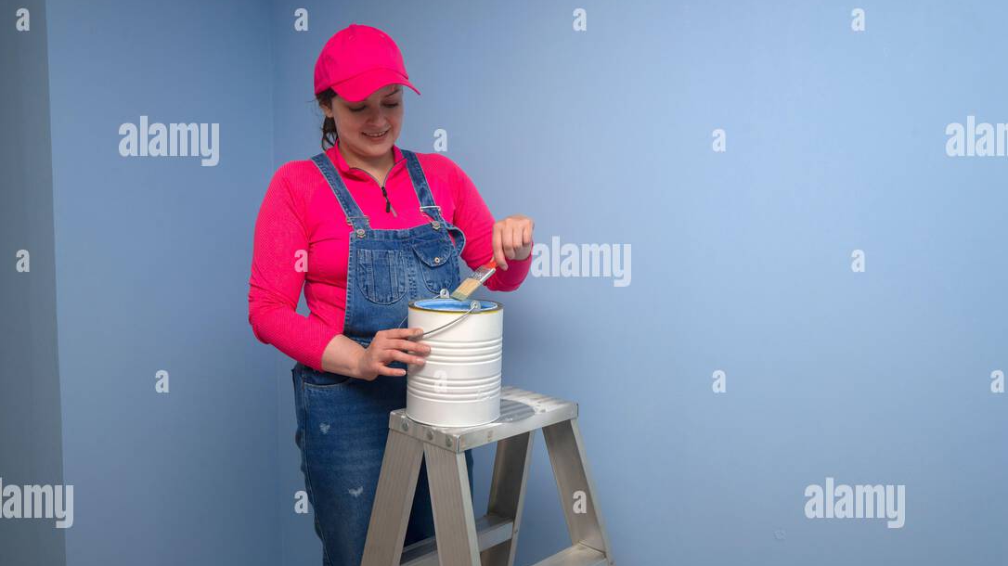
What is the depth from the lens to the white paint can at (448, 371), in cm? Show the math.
Opposite edges: (454, 299), (454, 429)
True span parallel to the image plane ≈ 20.9 cm
Span in the image = 429 - 299 = 130 px
Focal length ≈ 730 px
Depth = focal length · true span / span in the image = 730 · 20.9 / 130 = 117.4 cm
